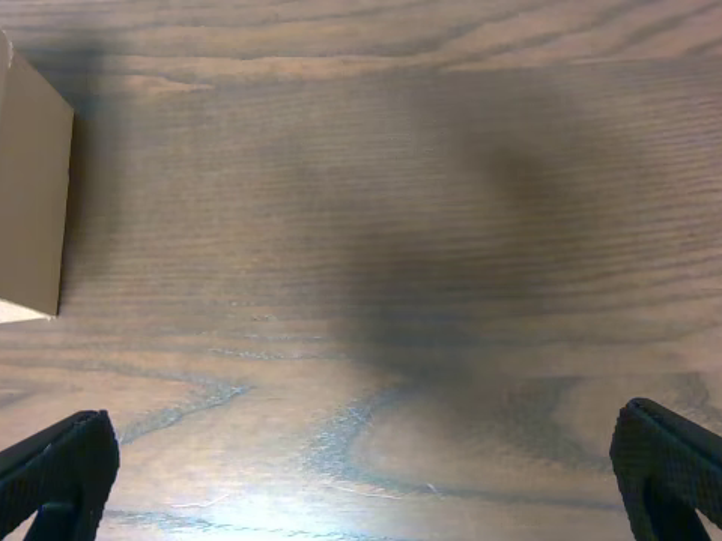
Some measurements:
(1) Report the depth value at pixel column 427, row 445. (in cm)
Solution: 22.8 cm
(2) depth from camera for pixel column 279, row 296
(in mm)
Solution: 253 mm
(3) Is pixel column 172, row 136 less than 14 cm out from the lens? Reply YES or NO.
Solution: NO
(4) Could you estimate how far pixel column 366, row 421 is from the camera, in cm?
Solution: 23.3 cm
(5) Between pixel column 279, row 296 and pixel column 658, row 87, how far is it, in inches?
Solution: 9.6 in
